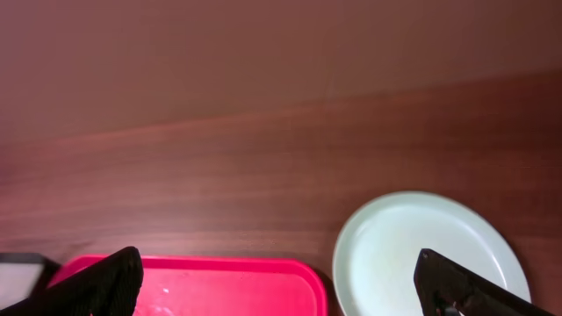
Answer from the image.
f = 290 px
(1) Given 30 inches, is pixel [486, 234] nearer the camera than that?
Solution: yes
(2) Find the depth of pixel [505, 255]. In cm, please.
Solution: 29.1 centimetres
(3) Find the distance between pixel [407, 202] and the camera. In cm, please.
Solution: 34.7 centimetres
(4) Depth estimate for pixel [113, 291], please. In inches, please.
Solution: 3.1 inches
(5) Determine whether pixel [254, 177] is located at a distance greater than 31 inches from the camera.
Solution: no
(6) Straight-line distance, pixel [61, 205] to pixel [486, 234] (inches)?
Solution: 25.8 inches
